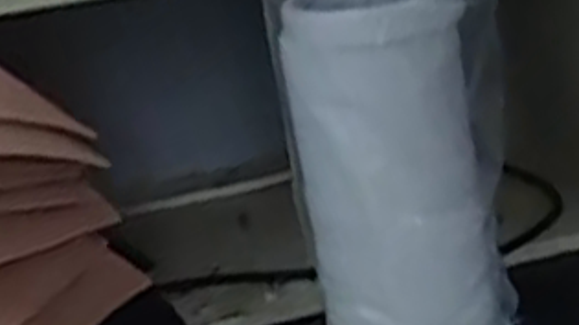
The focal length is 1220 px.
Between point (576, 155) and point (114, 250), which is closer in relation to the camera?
point (114, 250)

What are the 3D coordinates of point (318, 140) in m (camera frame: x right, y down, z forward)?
(0.015, -0.011, 0.606)

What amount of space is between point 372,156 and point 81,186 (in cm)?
14.3

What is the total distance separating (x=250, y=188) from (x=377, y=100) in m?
0.335

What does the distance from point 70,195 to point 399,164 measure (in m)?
0.161

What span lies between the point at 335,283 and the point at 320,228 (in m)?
0.030

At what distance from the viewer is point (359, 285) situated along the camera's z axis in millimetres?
627

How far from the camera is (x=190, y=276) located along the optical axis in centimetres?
74.0

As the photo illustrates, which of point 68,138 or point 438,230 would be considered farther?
point 438,230

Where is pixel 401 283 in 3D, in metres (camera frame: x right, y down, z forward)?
(0.057, 0.061, 0.618)

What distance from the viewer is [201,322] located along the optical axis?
69.6cm

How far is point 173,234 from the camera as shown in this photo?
2.670 feet

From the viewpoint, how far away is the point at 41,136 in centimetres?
52.0

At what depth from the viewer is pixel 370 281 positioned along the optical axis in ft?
2.045

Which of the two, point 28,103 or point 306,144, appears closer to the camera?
point 28,103

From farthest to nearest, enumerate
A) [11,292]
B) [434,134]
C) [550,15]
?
1. [550,15]
2. [434,134]
3. [11,292]

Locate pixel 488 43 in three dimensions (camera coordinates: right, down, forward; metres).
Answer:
(0.100, -0.061, 0.618)

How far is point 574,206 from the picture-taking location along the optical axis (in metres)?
0.745

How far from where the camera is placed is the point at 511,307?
650 millimetres

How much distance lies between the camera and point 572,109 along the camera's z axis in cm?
72.5

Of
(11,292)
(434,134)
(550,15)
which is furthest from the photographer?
(550,15)

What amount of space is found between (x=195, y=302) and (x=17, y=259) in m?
0.235
